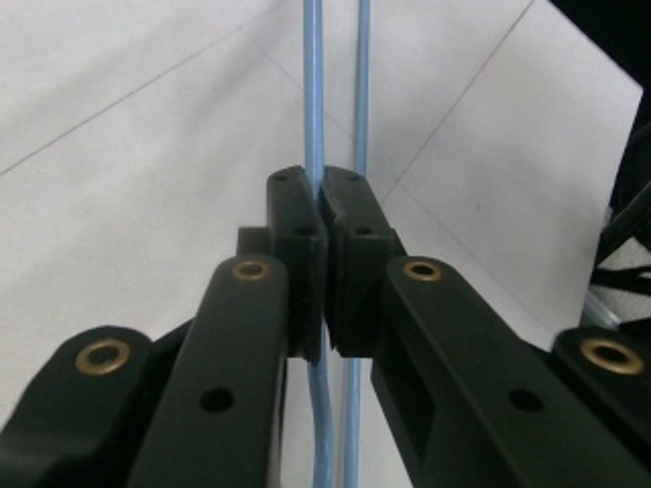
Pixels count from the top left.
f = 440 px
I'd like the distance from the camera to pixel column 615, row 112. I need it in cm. About 32 cm
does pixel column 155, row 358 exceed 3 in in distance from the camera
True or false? False
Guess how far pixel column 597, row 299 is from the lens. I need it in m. About 1.37 m
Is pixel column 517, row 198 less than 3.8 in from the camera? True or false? False
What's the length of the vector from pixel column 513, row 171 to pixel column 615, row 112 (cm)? About 14 cm
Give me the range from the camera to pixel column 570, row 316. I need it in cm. About 21 cm
